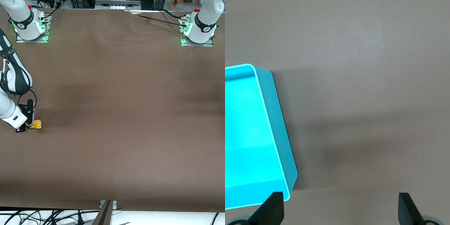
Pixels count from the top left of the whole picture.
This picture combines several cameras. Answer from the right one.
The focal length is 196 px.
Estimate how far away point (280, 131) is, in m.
0.464
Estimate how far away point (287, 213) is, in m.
0.588
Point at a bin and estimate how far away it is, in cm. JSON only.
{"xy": [236, 136], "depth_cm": 52.8}
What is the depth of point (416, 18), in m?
0.460
